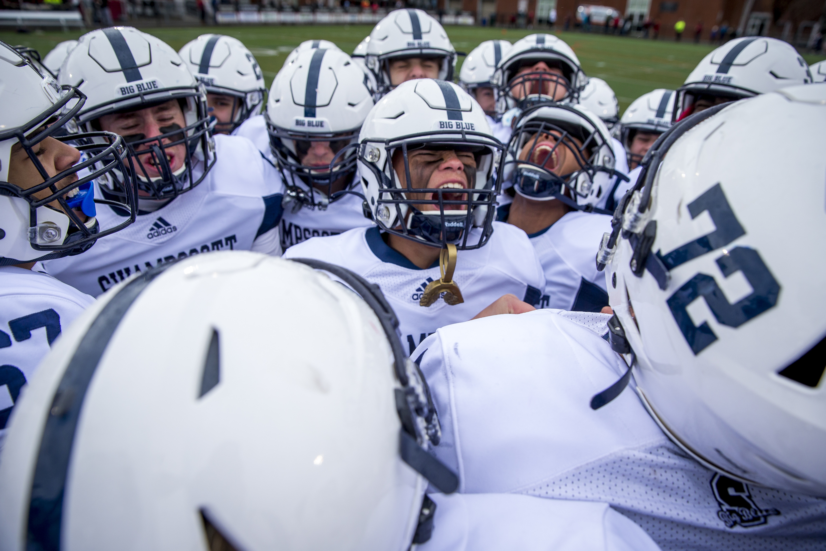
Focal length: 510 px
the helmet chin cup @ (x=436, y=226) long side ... 9.7 cm
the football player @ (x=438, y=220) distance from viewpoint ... 86.6 cm
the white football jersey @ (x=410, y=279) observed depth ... 92.8 cm
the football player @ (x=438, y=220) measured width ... 43.3 cm
